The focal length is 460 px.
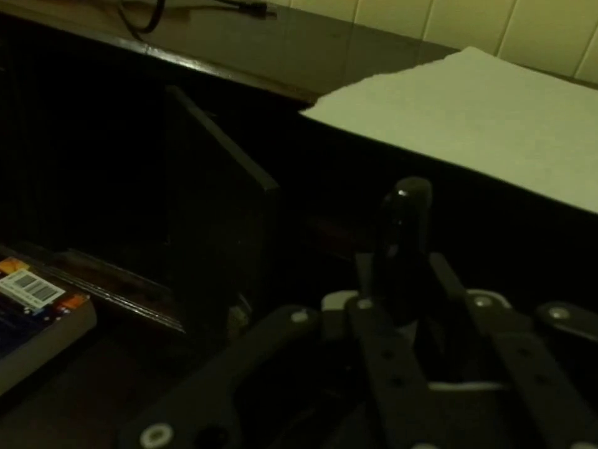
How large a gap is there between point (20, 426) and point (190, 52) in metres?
0.293

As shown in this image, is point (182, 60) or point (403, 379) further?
point (182, 60)

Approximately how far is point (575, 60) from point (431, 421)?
1.703 feet

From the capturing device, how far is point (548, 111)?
0.331 meters

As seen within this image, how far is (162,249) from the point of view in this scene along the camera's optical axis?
1.671 ft

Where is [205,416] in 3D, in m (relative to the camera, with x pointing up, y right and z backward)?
(-0.035, -0.017, -0.085)

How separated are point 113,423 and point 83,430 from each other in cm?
1.9

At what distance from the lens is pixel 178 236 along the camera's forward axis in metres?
0.374

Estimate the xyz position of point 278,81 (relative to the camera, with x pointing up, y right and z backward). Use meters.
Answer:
(0.097, -0.013, -0.311)

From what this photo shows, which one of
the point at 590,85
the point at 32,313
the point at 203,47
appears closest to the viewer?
the point at 203,47

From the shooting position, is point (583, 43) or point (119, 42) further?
point (583, 43)

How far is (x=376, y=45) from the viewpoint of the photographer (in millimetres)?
454

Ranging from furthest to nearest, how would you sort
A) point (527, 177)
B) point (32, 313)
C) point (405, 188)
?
point (32, 313)
point (527, 177)
point (405, 188)

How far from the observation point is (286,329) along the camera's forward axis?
113 mm

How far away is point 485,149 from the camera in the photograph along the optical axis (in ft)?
0.829

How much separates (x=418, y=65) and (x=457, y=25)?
0.547ft

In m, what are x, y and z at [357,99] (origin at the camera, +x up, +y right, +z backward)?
(0.078, 0.037, -0.284)

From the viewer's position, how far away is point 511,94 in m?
0.353

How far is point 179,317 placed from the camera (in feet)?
1.385

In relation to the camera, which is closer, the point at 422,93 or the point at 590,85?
the point at 422,93

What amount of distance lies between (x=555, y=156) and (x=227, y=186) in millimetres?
192

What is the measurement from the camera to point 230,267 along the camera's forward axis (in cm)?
28.6

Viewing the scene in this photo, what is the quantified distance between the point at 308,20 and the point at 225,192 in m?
0.318
